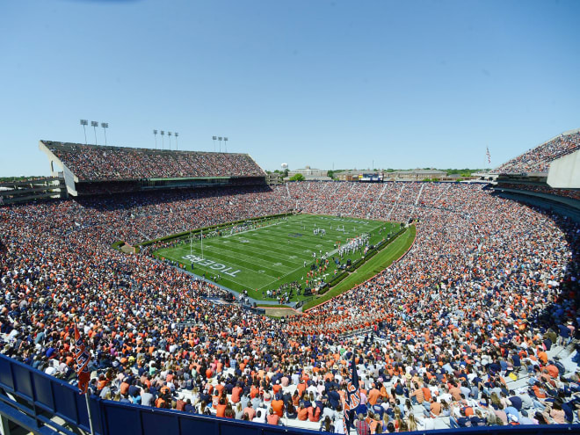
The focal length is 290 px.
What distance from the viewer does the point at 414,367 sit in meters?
10.6

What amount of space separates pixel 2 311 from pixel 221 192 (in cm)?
5250

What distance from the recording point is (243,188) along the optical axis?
70312mm

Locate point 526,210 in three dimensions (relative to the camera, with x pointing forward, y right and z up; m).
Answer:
(34.44, 27.73, 0.82)

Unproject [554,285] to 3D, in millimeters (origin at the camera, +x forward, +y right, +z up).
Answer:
(14773, 13310, -3399)

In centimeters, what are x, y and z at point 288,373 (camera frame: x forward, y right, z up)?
(1066, -5, -567)

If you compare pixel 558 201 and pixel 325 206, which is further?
pixel 325 206

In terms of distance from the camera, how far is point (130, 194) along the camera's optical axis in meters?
49.9

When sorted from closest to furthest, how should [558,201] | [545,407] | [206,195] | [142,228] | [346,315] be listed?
[545,407]
[346,315]
[558,201]
[142,228]
[206,195]

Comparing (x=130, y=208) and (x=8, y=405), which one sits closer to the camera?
(x=8, y=405)

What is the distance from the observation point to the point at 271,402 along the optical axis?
7574 millimetres

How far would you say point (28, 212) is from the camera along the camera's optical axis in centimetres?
3416

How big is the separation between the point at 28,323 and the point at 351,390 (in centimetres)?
1303

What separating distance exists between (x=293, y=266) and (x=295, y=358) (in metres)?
19.9

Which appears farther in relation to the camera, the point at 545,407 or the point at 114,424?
the point at 545,407

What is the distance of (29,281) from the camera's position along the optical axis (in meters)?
15.8

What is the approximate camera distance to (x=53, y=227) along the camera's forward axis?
32.5 m

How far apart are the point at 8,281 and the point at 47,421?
40.9ft

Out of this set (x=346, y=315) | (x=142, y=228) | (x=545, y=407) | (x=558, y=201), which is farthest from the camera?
(x=142, y=228)

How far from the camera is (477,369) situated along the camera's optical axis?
9.98m

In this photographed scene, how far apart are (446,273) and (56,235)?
118ft

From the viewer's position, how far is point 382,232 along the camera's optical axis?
4547 cm

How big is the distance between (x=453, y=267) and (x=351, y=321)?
417 inches
